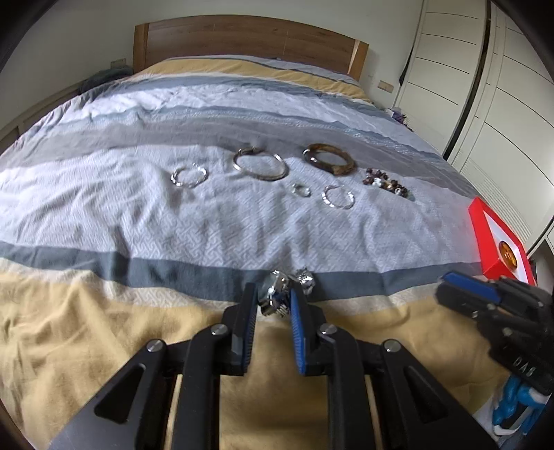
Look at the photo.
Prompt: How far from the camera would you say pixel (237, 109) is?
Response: 417 mm

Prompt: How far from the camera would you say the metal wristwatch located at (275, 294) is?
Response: 107 mm

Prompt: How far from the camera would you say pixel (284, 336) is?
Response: 116 mm

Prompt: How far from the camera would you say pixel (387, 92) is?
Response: 1457 mm

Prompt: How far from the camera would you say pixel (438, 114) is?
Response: 1063 mm

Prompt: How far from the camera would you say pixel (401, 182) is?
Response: 294 mm

